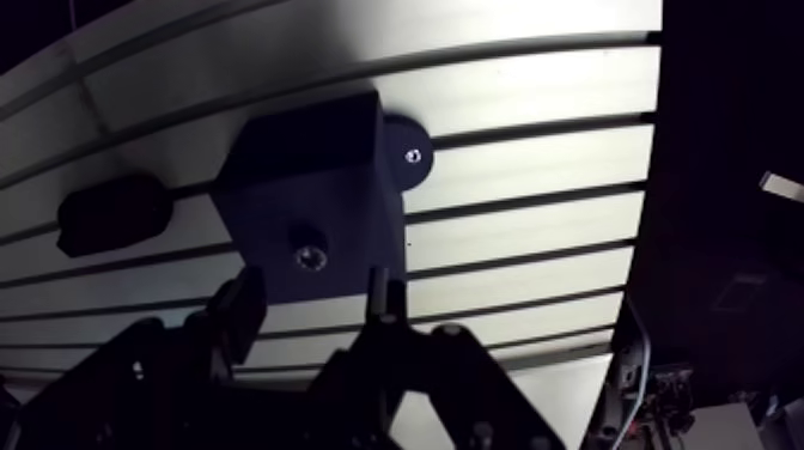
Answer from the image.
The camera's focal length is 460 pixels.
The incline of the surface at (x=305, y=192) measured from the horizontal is 1°.
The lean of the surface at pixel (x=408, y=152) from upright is 73°.
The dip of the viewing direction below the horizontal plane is 50°.
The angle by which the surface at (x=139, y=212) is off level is 13°.
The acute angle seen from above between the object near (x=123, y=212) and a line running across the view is 9°.
